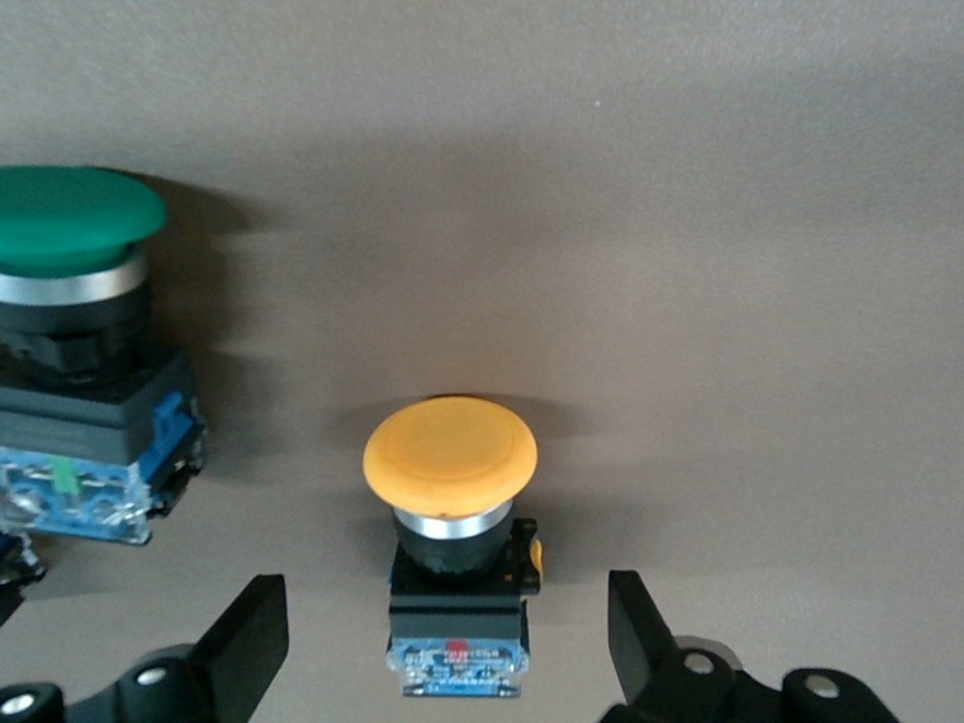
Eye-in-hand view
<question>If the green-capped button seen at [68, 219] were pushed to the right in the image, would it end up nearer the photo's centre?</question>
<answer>yes</answer>
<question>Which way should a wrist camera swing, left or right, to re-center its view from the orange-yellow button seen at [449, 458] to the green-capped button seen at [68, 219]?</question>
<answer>left</answer>
